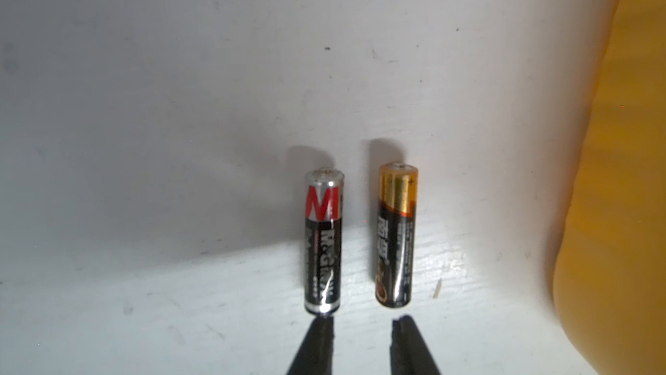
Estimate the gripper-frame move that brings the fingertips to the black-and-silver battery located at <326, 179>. 1.3 cm to the left, 3.1 cm up, 2.9 cm forward
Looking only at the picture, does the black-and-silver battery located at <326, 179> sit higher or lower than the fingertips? higher
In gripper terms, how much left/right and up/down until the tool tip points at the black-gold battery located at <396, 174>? 1.1 cm to the right, 3.0 cm up
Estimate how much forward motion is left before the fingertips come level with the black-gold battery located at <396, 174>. 3.3 cm
